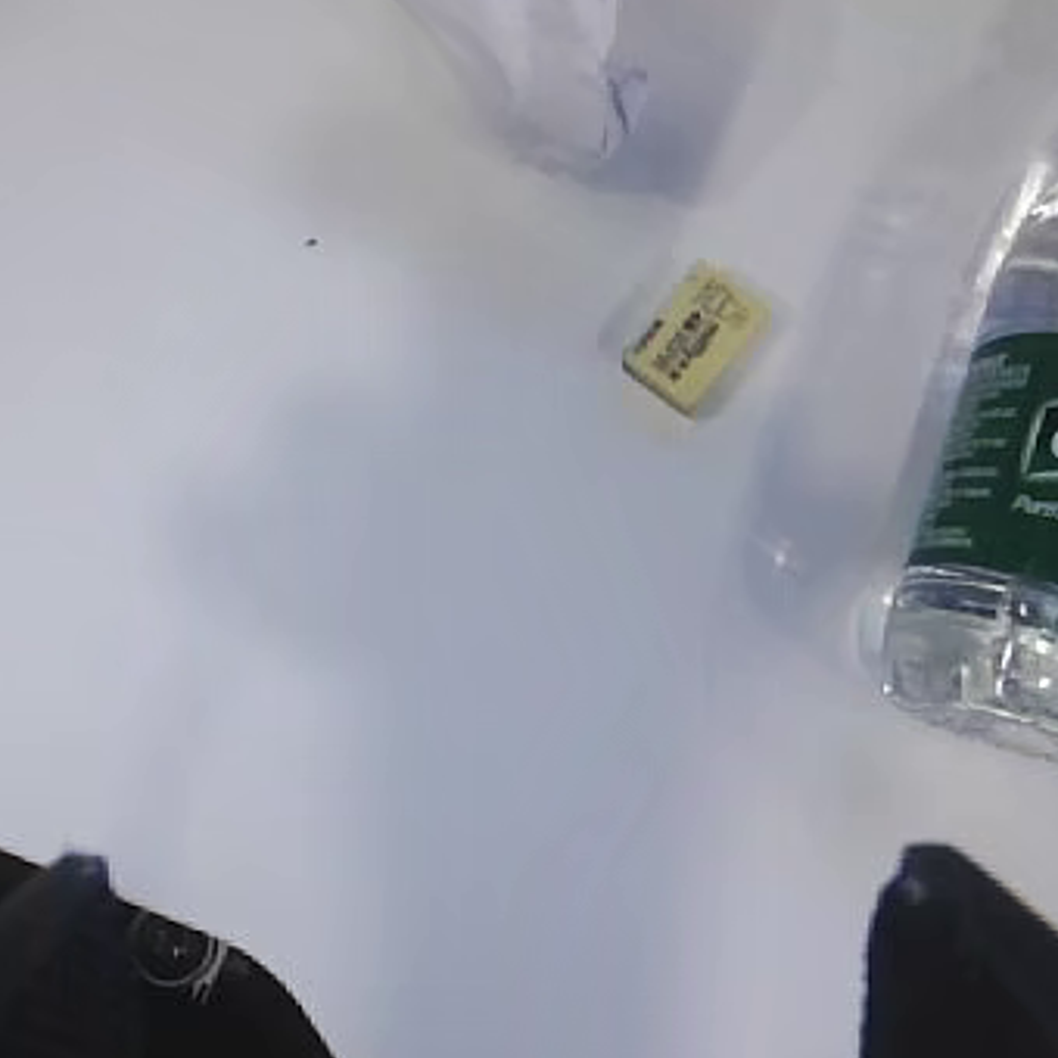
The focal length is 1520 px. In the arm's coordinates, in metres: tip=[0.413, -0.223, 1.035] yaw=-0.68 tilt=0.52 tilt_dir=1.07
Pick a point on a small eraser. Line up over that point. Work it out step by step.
Small eraser: at (692, 340)
Spot straight below the gripper: (575, 763)
Error right in the image: about 0.029 m
Error up in the image: about 0.102 m
Image right, in the arm's axes = (cos(yaw), sin(yaw)) = (cos(-0.68), sin(-0.68)) = (0.778, -0.629)
Image up, in the arm's axes = (-sin(yaw), cos(yaw)) = (0.629, 0.778)
Move = error right * image right + error up * image up = 0.029 * (0.778, -0.629) + 0.102 * (0.629, 0.778) = (0.087, 0.061) m
Goal = tip + move = (0.413, -0.223) + (0.087, 0.061) = (0.500, -0.162) m
Length of the move = sqrt(0.087^2 + 0.061^2) = 0.106 m
Lined up before moving (within 0.02 m)? 0.106 >= 0.02, so no
